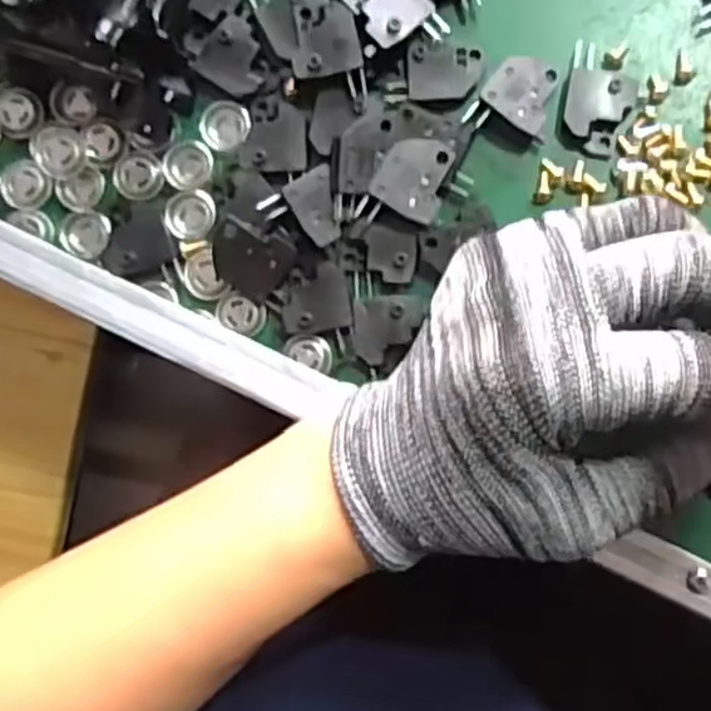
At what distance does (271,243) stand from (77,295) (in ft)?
0.25

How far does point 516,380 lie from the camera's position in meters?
0.20

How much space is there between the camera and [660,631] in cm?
38.9

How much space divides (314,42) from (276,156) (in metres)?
0.04

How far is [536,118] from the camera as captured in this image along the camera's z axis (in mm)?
294

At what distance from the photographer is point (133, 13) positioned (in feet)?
0.95

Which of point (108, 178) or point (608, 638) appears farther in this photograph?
point (608, 638)

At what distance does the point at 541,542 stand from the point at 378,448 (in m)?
0.05

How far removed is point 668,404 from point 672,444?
0.03 meters

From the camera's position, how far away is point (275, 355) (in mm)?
312

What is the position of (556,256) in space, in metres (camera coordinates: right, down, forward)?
(0.053, -0.026, 0.218)

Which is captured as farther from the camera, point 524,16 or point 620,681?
point 620,681

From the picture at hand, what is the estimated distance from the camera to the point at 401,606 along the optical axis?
39.4cm

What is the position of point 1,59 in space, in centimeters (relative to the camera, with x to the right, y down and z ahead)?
(-12.8, -10.8, 32.0)

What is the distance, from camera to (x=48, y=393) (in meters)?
0.57

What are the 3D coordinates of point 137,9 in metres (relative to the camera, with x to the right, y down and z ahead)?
(-0.072, -0.116, 0.289)

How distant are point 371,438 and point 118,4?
0.559 feet

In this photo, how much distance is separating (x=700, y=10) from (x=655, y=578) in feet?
0.66

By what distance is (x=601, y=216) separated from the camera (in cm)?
22.2

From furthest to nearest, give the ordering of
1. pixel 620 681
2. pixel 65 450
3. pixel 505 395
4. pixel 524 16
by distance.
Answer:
pixel 65 450 → pixel 620 681 → pixel 524 16 → pixel 505 395

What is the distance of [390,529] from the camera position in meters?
0.24

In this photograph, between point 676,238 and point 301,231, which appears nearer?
point 676,238

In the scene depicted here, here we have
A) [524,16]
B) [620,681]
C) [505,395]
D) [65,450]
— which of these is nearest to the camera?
[505,395]
